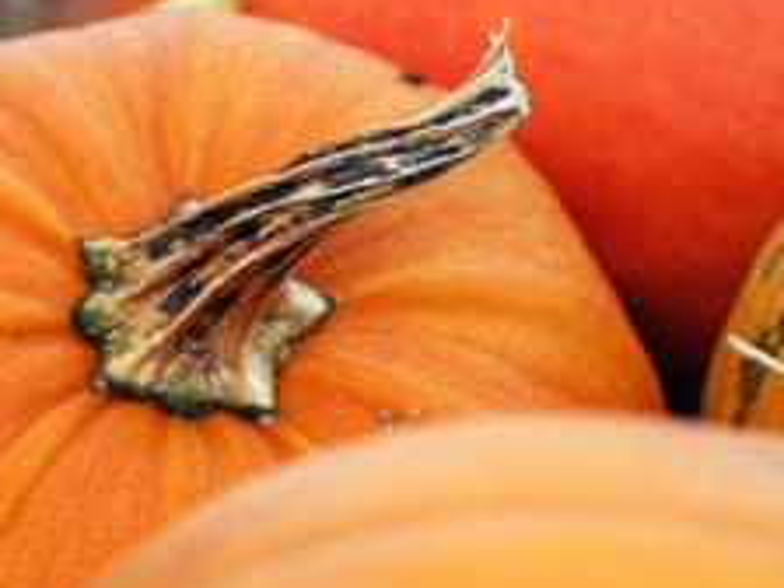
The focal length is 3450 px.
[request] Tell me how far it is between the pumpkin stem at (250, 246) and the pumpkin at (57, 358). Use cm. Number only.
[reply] 5.9
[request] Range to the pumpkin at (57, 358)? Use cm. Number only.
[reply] 80.6
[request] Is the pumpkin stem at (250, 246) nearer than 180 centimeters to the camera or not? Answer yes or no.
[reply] Yes
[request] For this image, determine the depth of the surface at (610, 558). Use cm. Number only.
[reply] 58.4
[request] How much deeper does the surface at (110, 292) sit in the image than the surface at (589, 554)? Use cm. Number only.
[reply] 22.3
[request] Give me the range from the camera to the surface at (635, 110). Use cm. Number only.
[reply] 91.1
